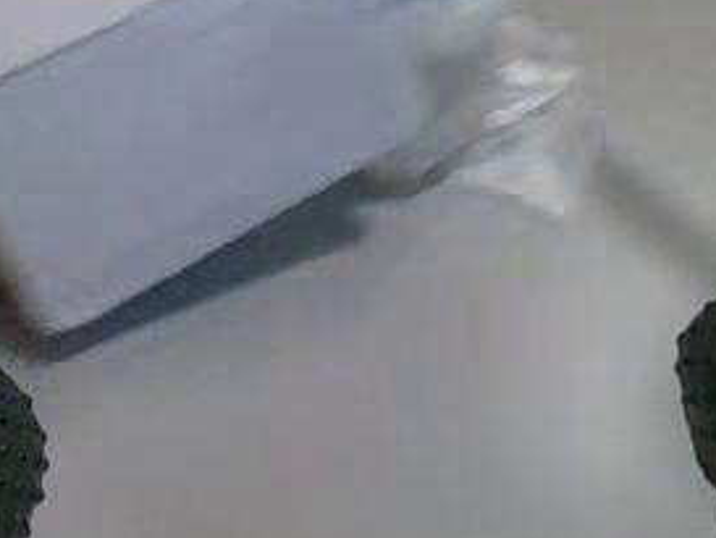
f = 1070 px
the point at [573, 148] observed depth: 31 cm.
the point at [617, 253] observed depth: 27 cm.
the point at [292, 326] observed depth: 23 cm.
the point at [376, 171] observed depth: 28 cm.
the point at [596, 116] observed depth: 33 cm.
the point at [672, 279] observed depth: 27 cm.
